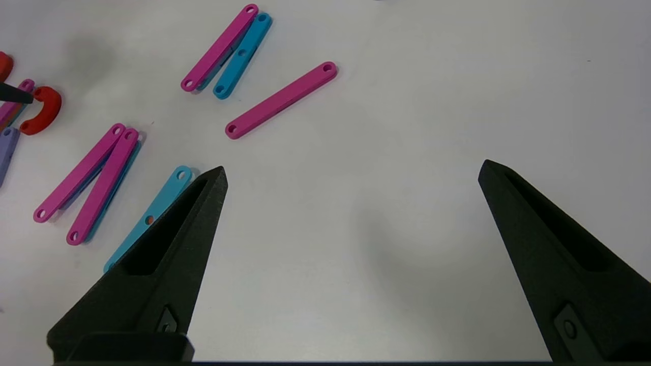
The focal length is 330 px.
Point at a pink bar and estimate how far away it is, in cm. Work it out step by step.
Position in the image: (311, 82)
Opposite edges: (227, 134), (336, 65)
Span in pixels = sqrt((336 - 227)^2 + (134 - 65)^2) = 129 px
True span: about 12.8 cm
Depth = focal length * true span / span in pixels = 330 * 12.8 / 129 = 32.7 cm
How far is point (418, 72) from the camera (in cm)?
31.3
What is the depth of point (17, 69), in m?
0.46
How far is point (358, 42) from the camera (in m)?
0.34
